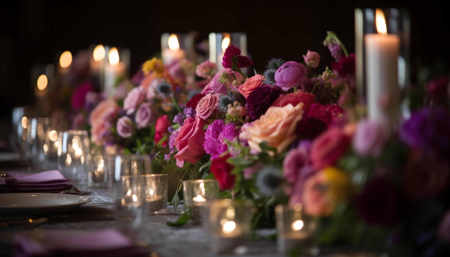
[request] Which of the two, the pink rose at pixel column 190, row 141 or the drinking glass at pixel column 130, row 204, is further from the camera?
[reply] the pink rose
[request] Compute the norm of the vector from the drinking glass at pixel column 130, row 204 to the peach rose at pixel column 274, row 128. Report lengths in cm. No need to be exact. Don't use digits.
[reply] twenty-three centimetres
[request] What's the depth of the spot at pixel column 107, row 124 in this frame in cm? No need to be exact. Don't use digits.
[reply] one hundred seventy-six centimetres
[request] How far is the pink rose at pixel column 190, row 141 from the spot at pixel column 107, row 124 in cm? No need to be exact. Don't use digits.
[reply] sixty-three centimetres
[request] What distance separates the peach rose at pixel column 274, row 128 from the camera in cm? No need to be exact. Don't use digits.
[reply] ninety-seven centimetres
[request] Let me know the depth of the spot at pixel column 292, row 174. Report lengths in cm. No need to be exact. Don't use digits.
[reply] eighty-seven centimetres
